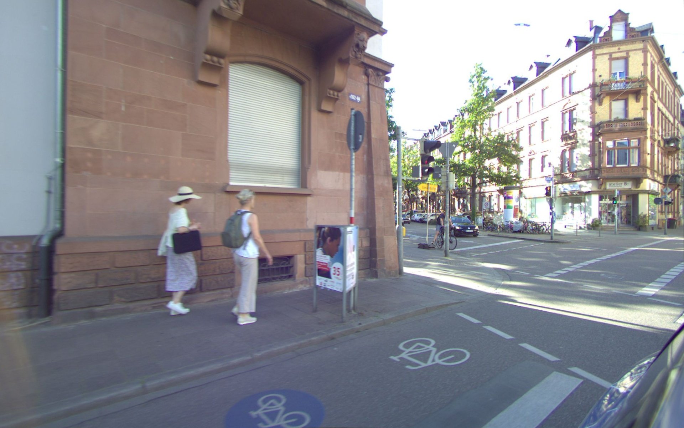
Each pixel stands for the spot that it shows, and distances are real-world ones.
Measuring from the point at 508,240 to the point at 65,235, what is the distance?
774 inches

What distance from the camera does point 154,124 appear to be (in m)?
5.24

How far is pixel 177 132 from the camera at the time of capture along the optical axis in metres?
5.47

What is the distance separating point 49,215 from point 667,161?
50.7 m

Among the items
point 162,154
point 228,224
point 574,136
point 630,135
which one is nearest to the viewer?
point 228,224

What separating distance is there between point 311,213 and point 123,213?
10.7ft

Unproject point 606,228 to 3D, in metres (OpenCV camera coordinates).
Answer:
(23.59, 1.54, 31.06)

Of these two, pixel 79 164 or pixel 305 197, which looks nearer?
pixel 79 164

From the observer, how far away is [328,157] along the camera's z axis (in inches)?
290

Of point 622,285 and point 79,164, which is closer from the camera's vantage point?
point 79,164

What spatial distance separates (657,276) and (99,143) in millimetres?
11636

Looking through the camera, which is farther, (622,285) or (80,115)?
(622,285)

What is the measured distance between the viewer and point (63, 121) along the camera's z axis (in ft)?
15.5

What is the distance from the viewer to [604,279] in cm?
823

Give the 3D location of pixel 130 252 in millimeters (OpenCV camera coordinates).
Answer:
(-2914, 575, 4970)

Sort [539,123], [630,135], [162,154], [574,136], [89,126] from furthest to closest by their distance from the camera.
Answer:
[539,123], [574,136], [630,135], [162,154], [89,126]

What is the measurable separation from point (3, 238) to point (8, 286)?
61 cm

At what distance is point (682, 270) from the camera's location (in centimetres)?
906

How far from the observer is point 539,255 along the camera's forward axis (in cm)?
1260

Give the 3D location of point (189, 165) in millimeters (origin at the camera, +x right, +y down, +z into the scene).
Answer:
(-2331, -672, 5579)

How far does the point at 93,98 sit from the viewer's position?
4.77 m

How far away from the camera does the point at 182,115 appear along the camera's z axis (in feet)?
18.1

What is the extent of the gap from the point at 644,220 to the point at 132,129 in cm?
3899
